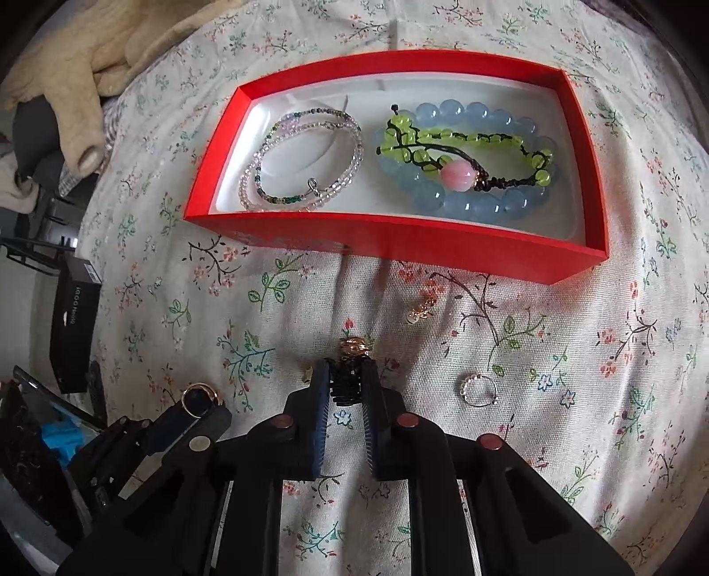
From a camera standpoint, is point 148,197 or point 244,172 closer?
point 244,172

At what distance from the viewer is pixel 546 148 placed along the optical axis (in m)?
0.073

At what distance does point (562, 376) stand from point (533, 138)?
0.108 m

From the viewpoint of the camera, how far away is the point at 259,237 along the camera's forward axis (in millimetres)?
136

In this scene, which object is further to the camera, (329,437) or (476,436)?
(329,437)

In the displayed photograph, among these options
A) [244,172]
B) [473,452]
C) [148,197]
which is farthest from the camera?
[148,197]

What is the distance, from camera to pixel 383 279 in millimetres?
137

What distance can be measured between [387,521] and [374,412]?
0.081 metres

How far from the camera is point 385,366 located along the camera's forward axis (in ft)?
0.433

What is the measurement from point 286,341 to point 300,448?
86mm

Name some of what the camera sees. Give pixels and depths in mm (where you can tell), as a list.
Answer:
- small gold earring [353,346]: 138 mm
- clear beaded bracelet [306,163]
- pearl ring [479,390]
- red box [390,234]: 92 mm
- blue bead bracelet [479,199]
- green bead bracelet [443,148]

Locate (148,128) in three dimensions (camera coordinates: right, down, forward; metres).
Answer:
(-0.301, -0.259, 0.269)

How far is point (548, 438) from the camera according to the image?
0.092 m

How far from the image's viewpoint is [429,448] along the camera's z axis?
0.216 feet

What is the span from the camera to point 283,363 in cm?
14.9

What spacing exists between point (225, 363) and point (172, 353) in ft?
0.188

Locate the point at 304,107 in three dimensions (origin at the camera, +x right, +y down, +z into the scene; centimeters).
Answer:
(-2.4, -10.8, 12.4)

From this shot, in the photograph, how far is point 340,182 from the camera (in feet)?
0.353
